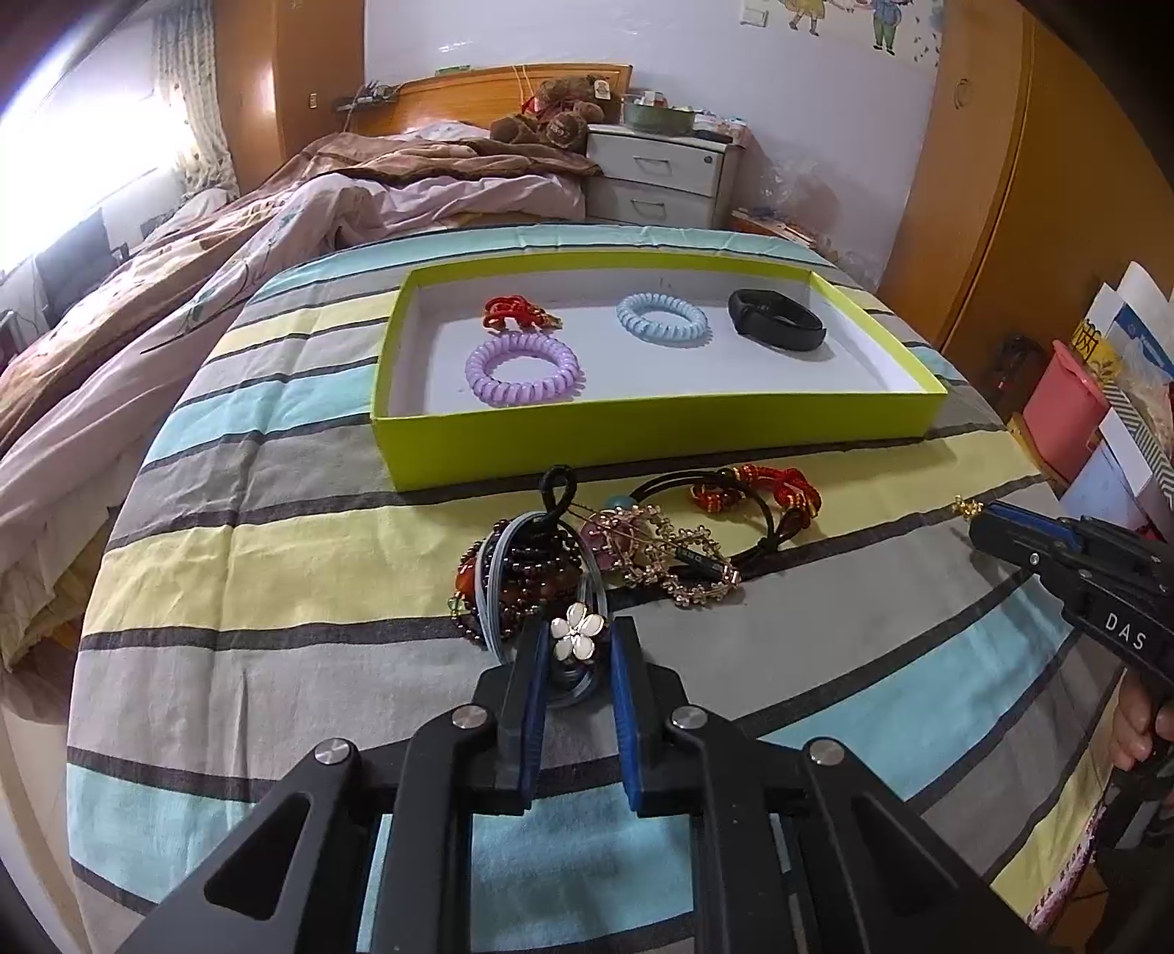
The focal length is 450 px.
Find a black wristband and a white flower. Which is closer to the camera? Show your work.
Black wristband: at (764, 316), depth ≈ 22.9 cm
White flower: at (572, 634), depth ≈ 11.4 cm
Comparison: 11.4 < 22.9
Closer to the camera: white flower
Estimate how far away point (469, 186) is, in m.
0.785
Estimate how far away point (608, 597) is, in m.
0.139
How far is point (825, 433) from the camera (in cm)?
18.3
